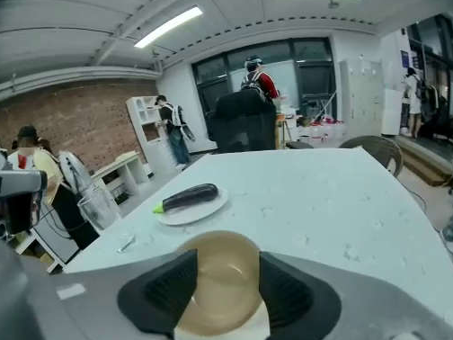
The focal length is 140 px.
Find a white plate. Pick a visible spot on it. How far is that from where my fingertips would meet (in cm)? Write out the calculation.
Where the fingertips would meet: at (219, 250), depth ≈ 10.7 cm
White plate: at (184, 215), depth ≈ 29.4 cm
Forward = object depth - fingertip depth = 29.4 - 10.7 = 18.7 cm
Right of the fingertips ≈ -8.9 cm
Down from the fingertips ≈ 1.3 cm
Straight-line distance = √(forward² + right² + down²) = √(18.7² + (-8.9)² + 1.3²) = 20.8 cm
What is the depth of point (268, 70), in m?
2.63
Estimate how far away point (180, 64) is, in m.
2.78
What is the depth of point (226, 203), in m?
0.31
